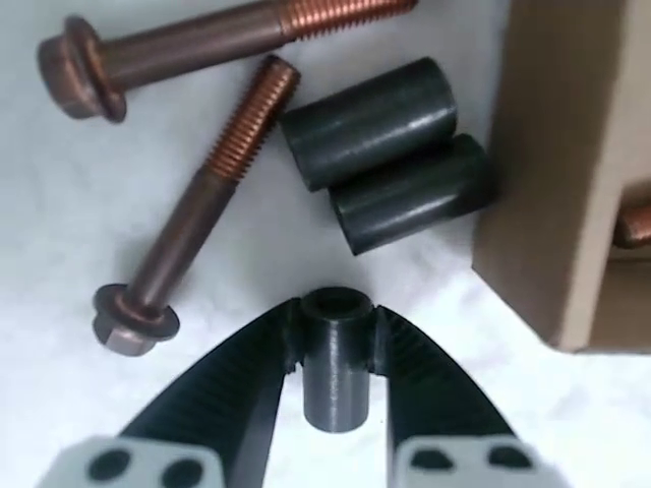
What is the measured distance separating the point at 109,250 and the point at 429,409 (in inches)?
3.22

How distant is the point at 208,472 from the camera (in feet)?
0.237

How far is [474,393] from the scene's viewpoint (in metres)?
0.091

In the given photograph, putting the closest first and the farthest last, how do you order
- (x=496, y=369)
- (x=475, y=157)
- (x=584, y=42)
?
(x=584, y=42)
(x=475, y=157)
(x=496, y=369)

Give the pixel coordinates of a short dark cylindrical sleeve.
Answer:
(336, 375)

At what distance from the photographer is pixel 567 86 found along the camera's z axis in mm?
86

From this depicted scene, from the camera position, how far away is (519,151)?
0.102 meters

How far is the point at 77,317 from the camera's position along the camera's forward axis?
0.117m

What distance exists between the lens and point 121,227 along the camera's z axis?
0.358 ft

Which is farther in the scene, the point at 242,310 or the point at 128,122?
the point at 242,310

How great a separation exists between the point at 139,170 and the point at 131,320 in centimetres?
3.4

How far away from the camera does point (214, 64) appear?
0.317 ft

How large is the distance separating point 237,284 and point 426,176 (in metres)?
0.054

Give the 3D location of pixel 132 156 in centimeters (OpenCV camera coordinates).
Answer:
(-4.5, -2.0, 10.3)

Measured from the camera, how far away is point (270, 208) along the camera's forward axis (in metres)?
0.111

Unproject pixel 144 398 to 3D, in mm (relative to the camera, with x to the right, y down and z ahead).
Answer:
(-52, 43, 128)

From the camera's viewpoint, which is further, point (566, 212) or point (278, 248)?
point (278, 248)

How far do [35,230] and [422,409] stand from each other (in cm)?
9.5

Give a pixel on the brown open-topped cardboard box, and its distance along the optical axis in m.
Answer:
(554, 173), 0.090 m
